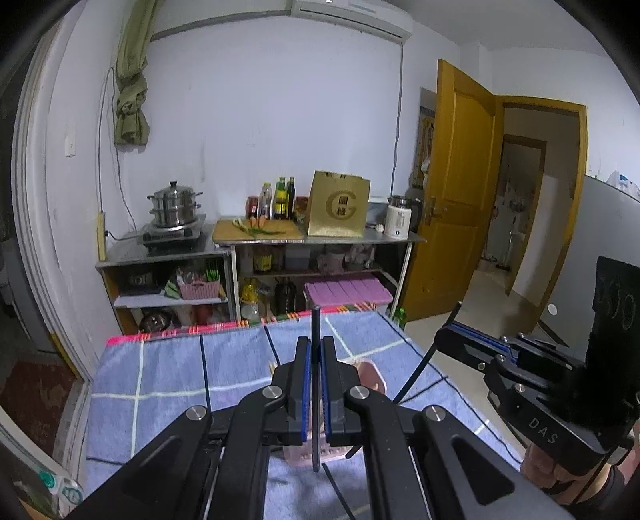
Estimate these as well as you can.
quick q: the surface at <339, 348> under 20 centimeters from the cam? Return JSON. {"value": false}
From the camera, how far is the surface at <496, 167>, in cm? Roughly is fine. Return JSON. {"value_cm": 142}
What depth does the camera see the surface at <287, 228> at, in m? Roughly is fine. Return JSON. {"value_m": 1.29}
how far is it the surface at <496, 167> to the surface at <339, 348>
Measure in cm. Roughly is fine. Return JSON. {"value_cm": 193}
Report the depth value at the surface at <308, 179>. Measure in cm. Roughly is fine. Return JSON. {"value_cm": 149}
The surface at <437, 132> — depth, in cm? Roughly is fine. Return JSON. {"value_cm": 116}
